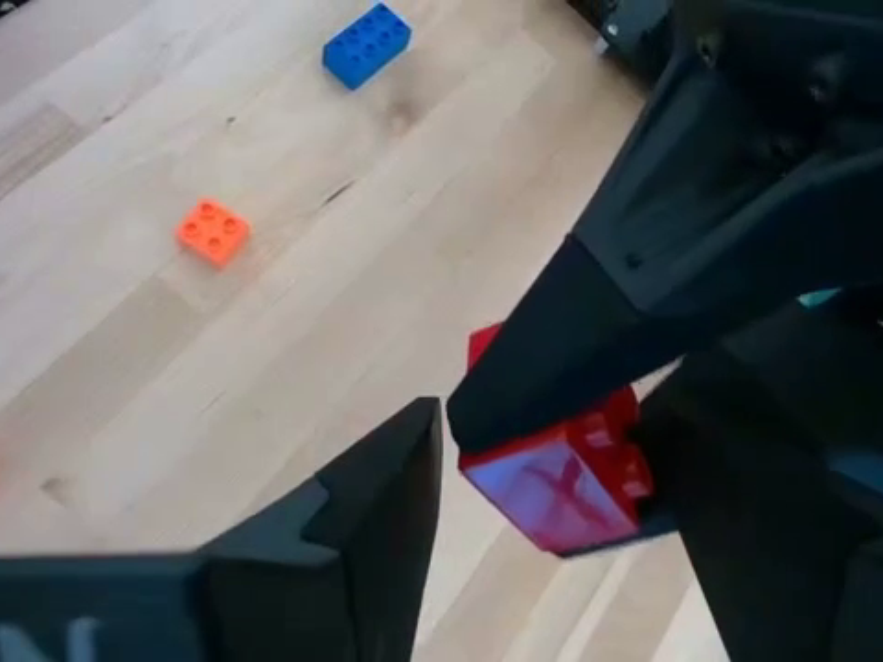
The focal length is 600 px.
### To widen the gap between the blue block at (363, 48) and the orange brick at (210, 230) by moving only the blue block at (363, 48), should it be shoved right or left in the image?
right

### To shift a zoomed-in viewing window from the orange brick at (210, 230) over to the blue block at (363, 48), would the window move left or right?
right

